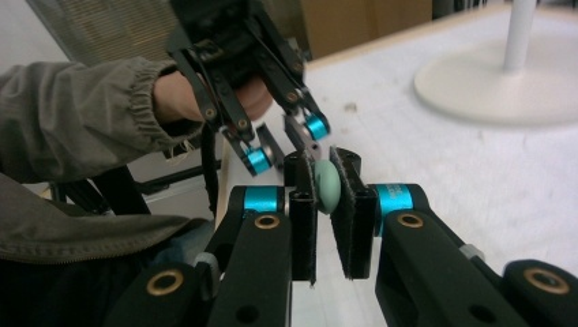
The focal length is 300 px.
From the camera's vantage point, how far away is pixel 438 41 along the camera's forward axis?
0.476 meters

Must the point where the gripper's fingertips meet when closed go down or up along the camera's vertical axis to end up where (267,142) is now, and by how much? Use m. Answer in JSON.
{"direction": "up", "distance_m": 0.021}

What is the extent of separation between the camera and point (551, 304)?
0.049 metres

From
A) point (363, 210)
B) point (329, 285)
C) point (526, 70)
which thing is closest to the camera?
point (363, 210)

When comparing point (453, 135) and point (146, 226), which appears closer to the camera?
point (453, 135)

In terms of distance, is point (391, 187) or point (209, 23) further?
point (209, 23)

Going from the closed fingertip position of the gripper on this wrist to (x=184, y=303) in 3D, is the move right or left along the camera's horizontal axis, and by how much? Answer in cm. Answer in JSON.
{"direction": "left", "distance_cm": 2.7}

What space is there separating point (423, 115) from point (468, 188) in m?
0.121

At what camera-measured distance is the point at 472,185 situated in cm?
23.6

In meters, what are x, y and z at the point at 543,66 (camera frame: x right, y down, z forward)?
(0.275, -0.105, 0.318)

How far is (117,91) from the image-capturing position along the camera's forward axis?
32.2 cm

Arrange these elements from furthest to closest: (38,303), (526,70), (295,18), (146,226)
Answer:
(295,18), (146,226), (526,70), (38,303)

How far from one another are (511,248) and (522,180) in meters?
0.067

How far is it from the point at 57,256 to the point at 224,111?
27.2cm

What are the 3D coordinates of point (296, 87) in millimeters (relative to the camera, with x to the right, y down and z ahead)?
(5, -50, 195)

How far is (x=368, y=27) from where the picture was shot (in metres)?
1.804

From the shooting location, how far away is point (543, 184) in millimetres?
218

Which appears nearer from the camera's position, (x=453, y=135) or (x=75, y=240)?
(x=453, y=135)

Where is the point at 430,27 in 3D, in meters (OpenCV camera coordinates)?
(0.258, -0.247, 0.537)

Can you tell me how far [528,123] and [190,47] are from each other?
29.0 centimetres

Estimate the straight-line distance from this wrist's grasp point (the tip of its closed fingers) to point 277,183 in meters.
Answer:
0.197

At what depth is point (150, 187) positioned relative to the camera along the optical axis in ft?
5.088

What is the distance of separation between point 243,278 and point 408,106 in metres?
0.345

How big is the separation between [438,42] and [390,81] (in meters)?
0.137

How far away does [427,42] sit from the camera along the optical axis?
48.4cm

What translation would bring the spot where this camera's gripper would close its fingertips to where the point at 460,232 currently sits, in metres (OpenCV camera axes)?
(0.112, 0.040, 0.095)

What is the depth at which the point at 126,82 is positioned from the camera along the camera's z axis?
319 mm
